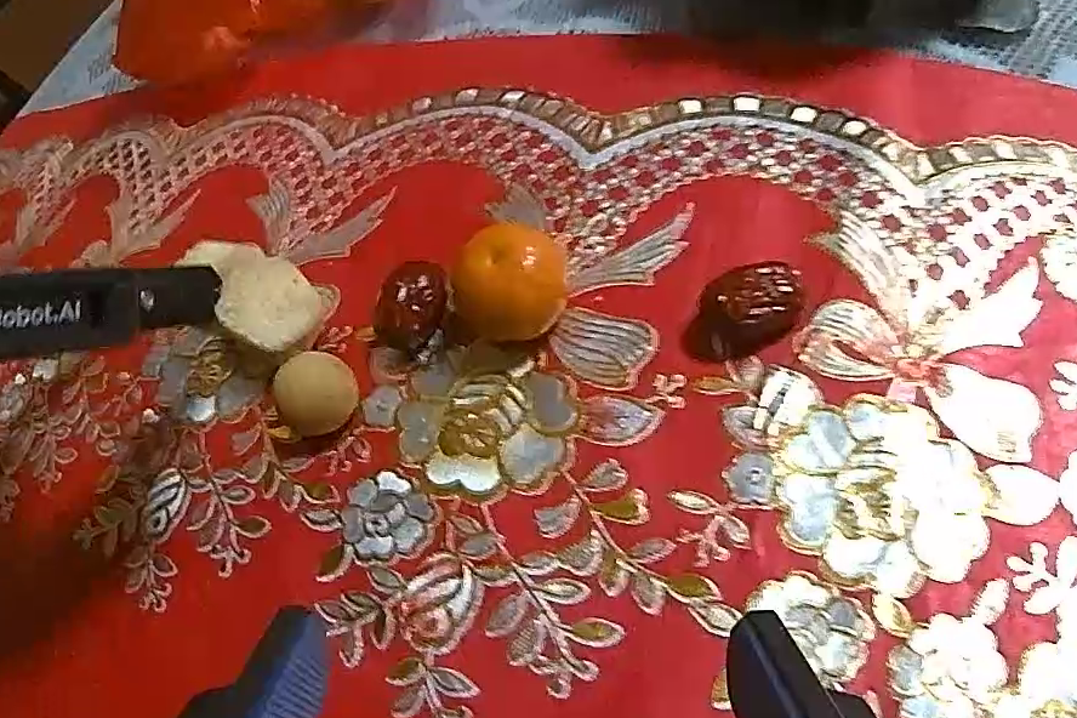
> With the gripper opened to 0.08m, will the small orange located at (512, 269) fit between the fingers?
yep
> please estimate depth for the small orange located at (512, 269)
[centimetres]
Looks like 19.3cm.
